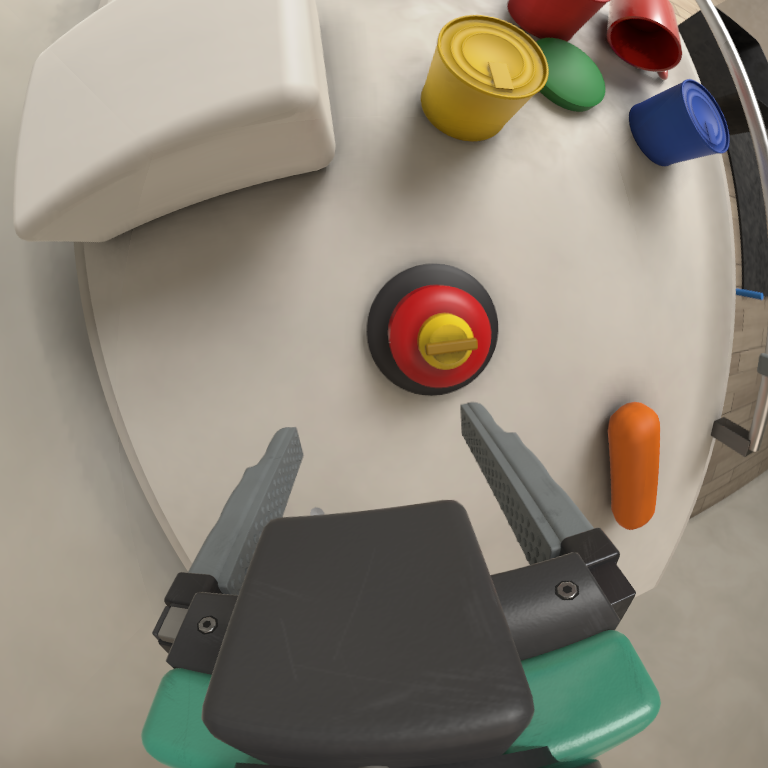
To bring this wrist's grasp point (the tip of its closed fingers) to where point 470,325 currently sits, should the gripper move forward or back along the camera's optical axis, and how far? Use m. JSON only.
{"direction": "forward", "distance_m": 0.079}

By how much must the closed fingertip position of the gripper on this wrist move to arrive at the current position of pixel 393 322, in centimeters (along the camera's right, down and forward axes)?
(0.9, -6.9, 8.4)

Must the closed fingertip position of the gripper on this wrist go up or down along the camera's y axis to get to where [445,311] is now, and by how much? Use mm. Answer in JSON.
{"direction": "up", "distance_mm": 76}

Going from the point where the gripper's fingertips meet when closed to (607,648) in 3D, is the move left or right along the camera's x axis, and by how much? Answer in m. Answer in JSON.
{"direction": "right", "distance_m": 0.036}

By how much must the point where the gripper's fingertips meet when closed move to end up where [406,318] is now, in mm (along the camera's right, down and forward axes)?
(18, -71, 78)

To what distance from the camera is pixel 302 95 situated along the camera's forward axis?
0.129 metres

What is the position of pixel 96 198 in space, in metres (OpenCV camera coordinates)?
(-0.192, -0.124, 0.145)

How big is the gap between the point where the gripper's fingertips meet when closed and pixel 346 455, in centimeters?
17.4

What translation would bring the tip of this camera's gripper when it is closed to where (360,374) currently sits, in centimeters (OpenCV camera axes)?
(-1.9, -3.2, 13.9)

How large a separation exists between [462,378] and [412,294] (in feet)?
0.249

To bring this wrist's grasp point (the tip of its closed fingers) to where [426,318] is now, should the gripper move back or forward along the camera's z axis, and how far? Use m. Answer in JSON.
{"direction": "forward", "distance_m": 0.077}

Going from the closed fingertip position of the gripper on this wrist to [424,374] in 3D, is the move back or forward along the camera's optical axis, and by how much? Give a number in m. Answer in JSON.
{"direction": "forward", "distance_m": 0.091}

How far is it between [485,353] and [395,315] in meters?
0.076

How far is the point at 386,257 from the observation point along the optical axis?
0.903ft

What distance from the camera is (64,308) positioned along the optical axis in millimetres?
314

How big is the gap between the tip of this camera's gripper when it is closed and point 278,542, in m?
0.125

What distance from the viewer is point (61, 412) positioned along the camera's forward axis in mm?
302

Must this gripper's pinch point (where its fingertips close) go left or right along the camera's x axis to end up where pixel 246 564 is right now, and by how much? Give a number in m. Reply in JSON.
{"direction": "left", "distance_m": 0.038}

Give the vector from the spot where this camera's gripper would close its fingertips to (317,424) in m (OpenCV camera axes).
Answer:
(-0.061, 0.015, 0.153)

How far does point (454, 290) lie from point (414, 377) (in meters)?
0.073
